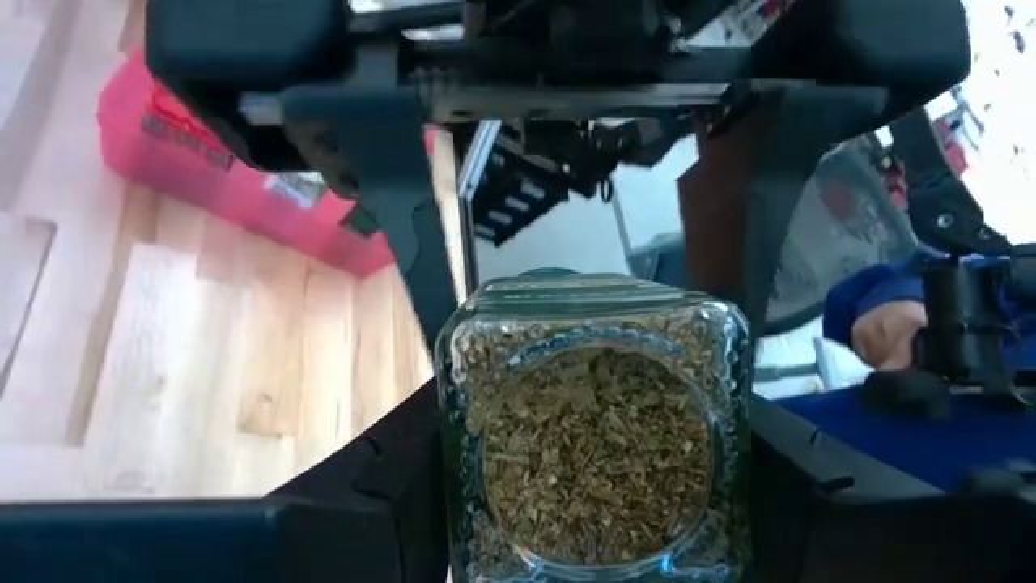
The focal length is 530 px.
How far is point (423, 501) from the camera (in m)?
0.07
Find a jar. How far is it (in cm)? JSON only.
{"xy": [591, 363], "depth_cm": 7.1}
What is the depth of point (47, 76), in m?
0.41
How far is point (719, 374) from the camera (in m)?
0.07
